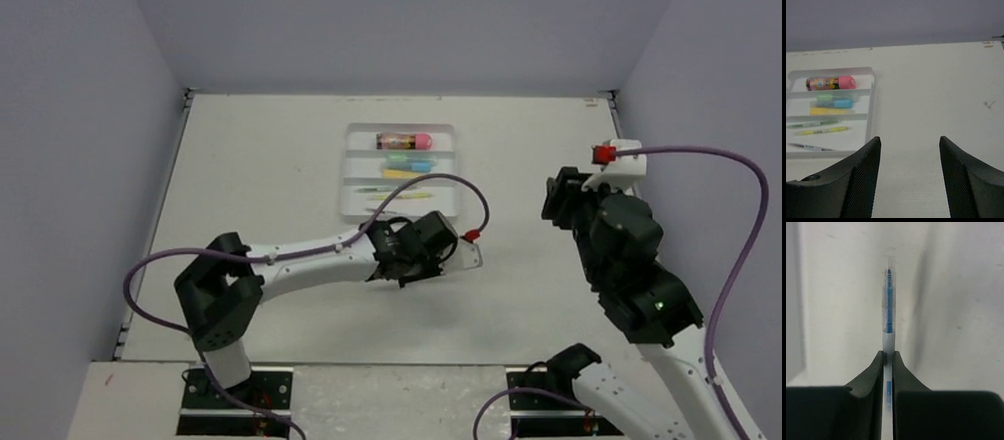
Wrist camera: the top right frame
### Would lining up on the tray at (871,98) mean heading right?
no

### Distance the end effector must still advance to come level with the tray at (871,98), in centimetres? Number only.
29.8

